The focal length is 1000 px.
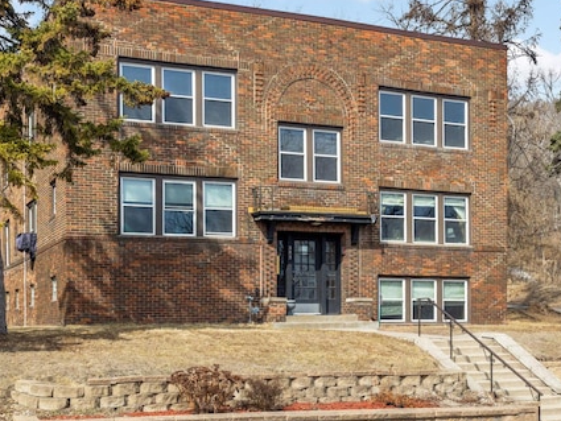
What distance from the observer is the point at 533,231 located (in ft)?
182

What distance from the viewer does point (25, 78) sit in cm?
2008

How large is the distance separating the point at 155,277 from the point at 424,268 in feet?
25.3

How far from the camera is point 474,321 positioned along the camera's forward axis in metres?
28.0

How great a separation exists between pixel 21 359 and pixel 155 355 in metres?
2.19

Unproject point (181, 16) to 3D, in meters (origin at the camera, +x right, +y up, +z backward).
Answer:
(-2.44, 4.78, -24.70)

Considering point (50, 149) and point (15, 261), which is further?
point (15, 261)

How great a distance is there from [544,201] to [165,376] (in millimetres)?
48721

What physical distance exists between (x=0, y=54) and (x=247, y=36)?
30.1 feet

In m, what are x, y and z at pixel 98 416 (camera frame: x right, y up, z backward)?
(-2.57, -2.90, -14.29)

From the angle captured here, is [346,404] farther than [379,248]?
No

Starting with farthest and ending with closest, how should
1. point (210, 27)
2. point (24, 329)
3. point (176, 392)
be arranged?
point (210, 27) > point (24, 329) > point (176, 392)

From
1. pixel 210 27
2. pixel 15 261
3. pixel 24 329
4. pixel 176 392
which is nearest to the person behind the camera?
pixel 176 392

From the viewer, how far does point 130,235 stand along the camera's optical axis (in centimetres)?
2403

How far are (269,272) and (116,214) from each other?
4.16 meters

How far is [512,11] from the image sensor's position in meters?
40.2

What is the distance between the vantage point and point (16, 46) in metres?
19.3

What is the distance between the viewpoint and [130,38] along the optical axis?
2411 centimetres

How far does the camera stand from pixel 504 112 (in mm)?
28906

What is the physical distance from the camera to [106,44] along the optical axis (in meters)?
23.9

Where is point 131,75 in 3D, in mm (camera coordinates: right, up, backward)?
(-3598, 3249, -24270)

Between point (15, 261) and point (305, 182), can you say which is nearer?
point (305, 182)

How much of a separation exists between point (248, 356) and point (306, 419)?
3622 mm
